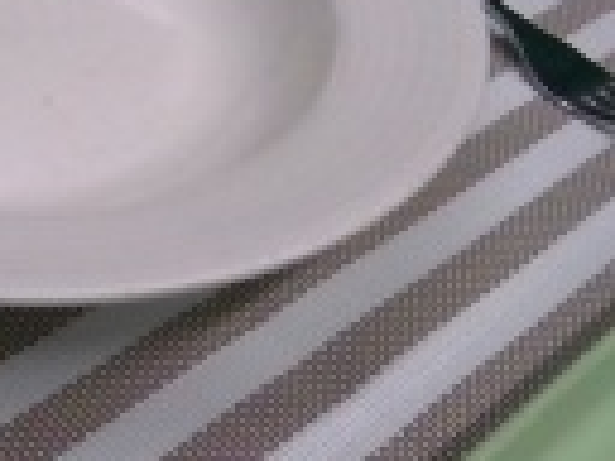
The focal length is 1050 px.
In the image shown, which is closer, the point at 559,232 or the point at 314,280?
the point at 314,280

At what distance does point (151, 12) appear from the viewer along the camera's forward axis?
10.60 inches

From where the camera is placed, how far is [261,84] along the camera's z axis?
24.6 centimetres

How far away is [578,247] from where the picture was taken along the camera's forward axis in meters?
0.26

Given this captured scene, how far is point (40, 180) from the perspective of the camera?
0.21 meters

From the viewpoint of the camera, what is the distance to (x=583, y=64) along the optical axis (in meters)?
0.31

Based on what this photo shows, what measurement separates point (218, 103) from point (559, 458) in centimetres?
10.5

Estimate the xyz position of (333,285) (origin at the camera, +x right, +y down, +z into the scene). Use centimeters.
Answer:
(0.5, 1.2, 22.5)

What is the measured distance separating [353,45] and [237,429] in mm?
93

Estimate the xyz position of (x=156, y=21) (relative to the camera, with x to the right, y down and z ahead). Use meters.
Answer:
(-0.039, -0.052, 0.267)

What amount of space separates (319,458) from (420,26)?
0.10 metres

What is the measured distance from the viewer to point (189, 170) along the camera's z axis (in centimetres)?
22.2

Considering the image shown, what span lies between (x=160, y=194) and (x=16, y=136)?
1.84 inches

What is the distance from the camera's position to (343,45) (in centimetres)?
24.2

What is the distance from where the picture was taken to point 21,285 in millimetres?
154

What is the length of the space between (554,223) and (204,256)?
114 millimetres

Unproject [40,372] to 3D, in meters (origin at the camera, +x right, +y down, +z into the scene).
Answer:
(-0.049, 0.026, 0.188)

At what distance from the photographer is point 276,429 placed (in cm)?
19.3

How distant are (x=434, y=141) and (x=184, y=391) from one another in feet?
0.21
